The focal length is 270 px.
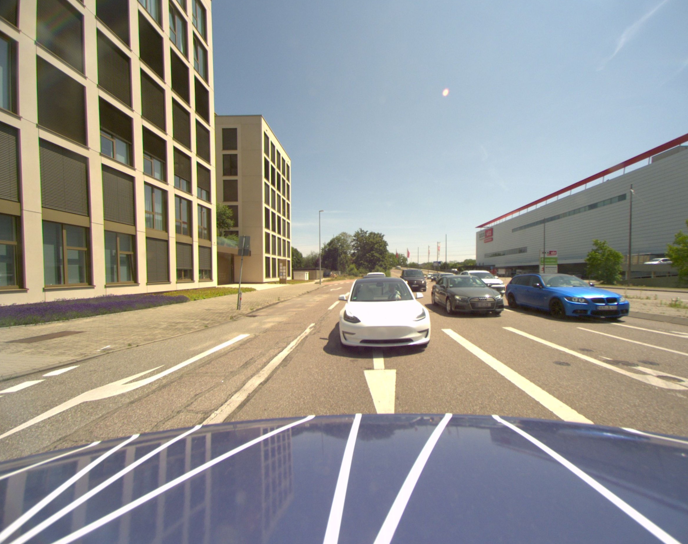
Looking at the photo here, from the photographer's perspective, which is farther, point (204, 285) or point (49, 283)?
point (204, 285)

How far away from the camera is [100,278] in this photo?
14876mm

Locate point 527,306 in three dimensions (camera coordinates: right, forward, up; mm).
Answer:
(6755, 9342, -1271)

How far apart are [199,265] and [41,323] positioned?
14.7m

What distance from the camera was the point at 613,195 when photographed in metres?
69.0

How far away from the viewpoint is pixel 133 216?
56.1ft

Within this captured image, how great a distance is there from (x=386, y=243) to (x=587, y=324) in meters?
72.4

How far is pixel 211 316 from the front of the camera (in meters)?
11.6

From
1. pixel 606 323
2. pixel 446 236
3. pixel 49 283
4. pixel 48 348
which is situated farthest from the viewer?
pixel 446 236

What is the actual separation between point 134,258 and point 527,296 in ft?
69.2

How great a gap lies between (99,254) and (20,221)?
3331 mm

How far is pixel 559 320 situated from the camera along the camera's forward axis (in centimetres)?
778

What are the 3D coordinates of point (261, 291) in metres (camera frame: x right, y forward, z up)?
(-7.48, 25.00, -1.81)

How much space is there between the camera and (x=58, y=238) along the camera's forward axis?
48.3ft

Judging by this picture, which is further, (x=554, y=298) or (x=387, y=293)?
(x=554, y=298)

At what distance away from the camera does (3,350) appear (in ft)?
21.6

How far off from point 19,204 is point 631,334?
2151 cm

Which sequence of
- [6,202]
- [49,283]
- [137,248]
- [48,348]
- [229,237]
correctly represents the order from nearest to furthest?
[48,348] → [6,202] → [49,283] → [137,248] → [229,237]

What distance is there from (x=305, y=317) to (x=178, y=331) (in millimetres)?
4258

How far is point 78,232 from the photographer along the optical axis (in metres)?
14.7

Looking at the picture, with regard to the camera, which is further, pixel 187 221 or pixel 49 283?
pixel 187 221

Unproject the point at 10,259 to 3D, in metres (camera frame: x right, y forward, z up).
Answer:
(-13.60, 11.79, 0.48)

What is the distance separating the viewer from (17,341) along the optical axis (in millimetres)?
7297
